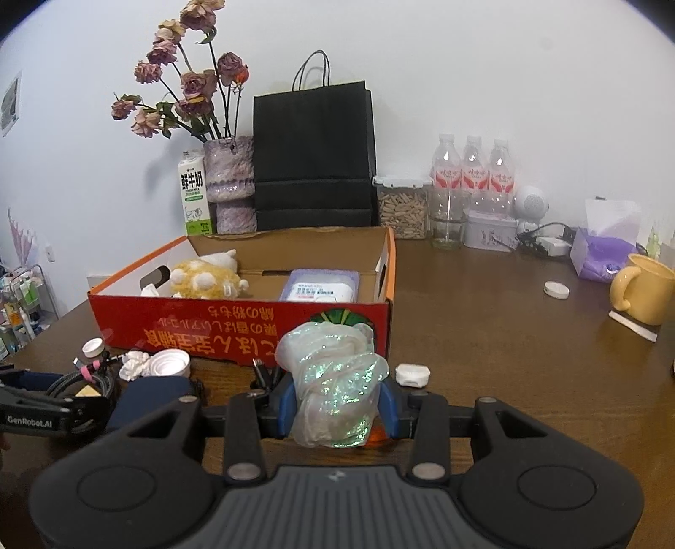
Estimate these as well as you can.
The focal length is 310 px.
1. Say the depth of the wipes pack @ column 321, row 287. Use a full sentence.
The wipes pack @ column 321, row 287 sits 30.6 centimeters from the camera.
2. Can you tell me which is farther away, the red cardboard box @ column 236, row 334 or the crumpled iridescent plastic bag @ column 333, row 384? Use a full sentence.
When the red cardboard box @ column 236, row 334 and the crumpled iridescent plastic bag @ column 333, row 384 are compared by camera distance, the farther is the red cardboard box.
3. How far away from the viewer does the spot at pixel column 211, row 177 sit? Use a full sentence.
Looking through the camera, the spot at pixel column 211, row 177 is about 63.4 centimeters away.
4. What depth would a depth sensor at the camera report for the spot at pixel column 586, row 321? Use a full sentence.
Along the camera's viewing axis, the spot at pixel column 586, row 321 is 30.8 centimeters out.
